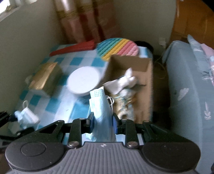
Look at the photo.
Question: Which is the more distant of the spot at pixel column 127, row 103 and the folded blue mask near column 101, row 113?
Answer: The spot at pixel column 127, row 103.

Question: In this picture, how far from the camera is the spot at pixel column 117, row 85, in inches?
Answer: 10.7 inches.

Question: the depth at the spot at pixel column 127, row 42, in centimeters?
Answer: 44.8 centimeters.

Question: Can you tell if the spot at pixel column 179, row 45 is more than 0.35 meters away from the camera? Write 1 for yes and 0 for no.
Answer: 1

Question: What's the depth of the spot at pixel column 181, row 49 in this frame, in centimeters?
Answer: 58.2 centimeters.

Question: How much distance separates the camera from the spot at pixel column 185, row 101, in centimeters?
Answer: 46.4 centimeters.

